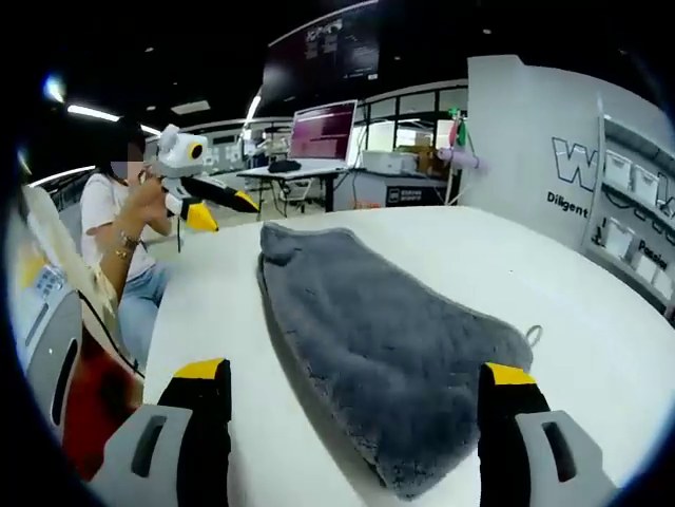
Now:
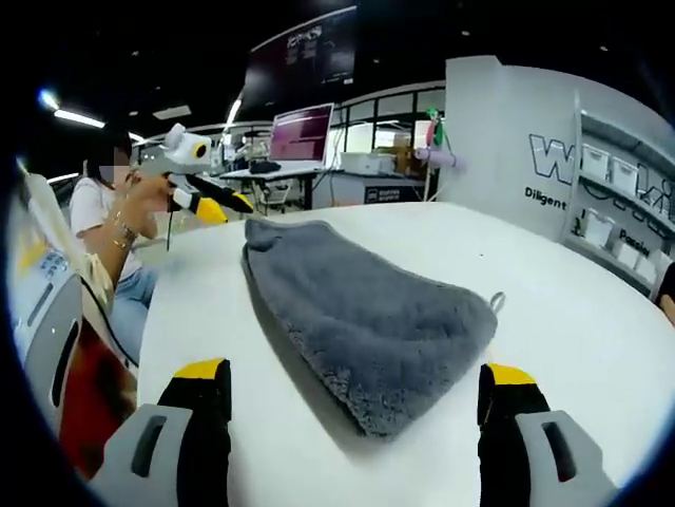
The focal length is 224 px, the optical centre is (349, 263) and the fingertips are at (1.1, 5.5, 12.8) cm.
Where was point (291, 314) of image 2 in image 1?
[312, 350]
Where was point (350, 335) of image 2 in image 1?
[380, 379]
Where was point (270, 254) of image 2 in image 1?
[288, 269]
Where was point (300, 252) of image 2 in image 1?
[321, 267]
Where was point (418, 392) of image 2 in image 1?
[451, 452]
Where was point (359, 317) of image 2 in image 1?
[388, 352]
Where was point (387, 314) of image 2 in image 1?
[419, 350]
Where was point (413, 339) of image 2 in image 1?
[448, 385]
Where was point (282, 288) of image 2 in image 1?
[301, 316]
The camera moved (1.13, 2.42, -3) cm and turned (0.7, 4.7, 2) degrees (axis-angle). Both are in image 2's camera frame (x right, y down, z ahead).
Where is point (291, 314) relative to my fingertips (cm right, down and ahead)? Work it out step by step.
In image 1: (312, 350)
Lens distortion: too large to triangulate
Depth ≈ 18.3 cm
Right of the camera ≈ -5.0 cm
Down from the camera ≈ 4.3 cm
From the fingertips = (right, down, depth) − fingertips = (-5.0, 4.3, 18.3) − (1.1, 5.5, 12.8) = (-6.1, -1.2, 5.5) cm
Is that point where the fingertips would close? no
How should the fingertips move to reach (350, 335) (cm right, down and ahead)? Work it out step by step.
In image 1: (380, 379)
Lens distortion: too large to triangulate
Depth ≈ 15.8 cm
Right of the camera ≈ 0.1 cm
Down from the camera ≈ 5.3 cm
From the fingertips = (right, down, depth) − fingertips = (0.1, 5.3, 15.8) − (1.1, 5.5, 12.8) = (-1.0, -0.2, 3.0) cm
Is that point where the fingertips would close? no
